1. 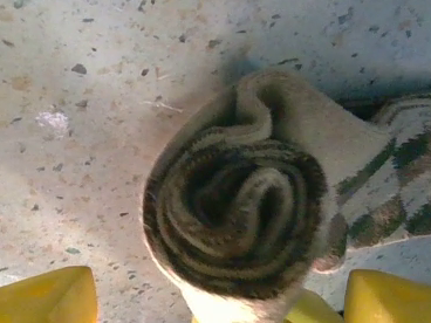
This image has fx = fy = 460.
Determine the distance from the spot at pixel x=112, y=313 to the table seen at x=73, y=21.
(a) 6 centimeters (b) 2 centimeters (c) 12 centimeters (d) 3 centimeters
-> c
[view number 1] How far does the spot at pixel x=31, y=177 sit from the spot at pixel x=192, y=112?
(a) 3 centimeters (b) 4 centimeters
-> b
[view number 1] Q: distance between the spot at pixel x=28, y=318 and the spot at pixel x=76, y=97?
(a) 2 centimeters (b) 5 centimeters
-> b
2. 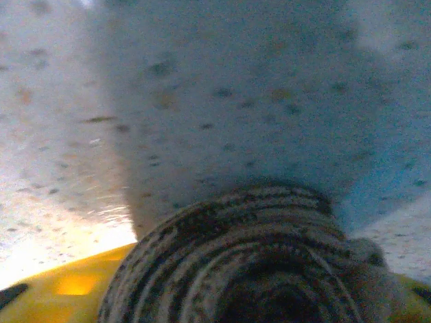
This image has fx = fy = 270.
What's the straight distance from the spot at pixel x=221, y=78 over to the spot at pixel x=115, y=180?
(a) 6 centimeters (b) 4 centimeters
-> b
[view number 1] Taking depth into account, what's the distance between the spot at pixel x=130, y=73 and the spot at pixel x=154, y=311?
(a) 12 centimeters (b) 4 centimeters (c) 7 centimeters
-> a
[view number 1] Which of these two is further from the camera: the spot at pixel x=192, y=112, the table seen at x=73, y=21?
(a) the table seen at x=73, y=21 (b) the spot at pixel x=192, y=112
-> b
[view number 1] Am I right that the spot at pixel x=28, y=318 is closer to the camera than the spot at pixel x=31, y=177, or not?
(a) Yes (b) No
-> a
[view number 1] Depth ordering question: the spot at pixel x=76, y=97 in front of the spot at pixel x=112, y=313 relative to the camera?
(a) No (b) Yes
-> b
